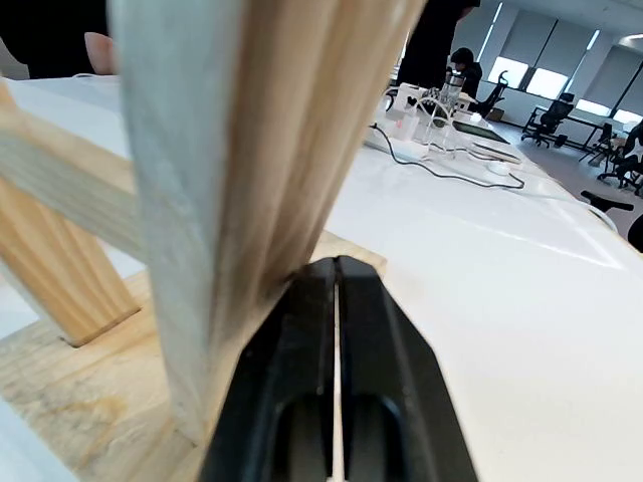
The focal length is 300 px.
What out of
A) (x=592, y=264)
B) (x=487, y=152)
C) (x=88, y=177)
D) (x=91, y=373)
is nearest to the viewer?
(x=88, y=177)

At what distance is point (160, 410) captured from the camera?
0.502ft

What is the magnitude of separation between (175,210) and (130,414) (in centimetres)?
14.0

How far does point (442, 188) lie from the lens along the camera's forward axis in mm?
577

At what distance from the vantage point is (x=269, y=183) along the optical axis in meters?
0.060

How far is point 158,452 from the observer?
0.456ft

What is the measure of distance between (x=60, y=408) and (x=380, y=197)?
427 millimetres

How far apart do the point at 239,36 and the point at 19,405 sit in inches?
7.87

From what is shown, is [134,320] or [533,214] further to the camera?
[533,214]

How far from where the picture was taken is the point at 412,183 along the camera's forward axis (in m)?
0.569

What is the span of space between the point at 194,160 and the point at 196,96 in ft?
0.035

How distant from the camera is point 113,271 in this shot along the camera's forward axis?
17.6 cm

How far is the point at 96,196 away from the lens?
0.085 metres

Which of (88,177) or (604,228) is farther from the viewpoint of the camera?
(604,228)

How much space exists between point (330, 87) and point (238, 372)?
0.190 ft

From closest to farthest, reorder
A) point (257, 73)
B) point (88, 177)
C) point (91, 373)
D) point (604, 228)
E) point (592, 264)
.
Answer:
point (257, 73), point (88, 177), point (91, 373), point (592, 264), point (604, 228)

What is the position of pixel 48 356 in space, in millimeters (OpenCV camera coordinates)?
(-151, 56, 166)

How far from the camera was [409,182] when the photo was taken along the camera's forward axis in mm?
570

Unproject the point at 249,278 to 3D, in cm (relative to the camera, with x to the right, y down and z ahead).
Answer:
(-1.8, 0.6, 7.4)

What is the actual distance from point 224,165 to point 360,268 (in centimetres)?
4.9

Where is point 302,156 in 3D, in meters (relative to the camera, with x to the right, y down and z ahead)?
(-0.005, -0.021, 0.064)

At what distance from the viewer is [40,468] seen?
0.128 meters

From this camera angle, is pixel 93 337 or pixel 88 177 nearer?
pixel 88 177
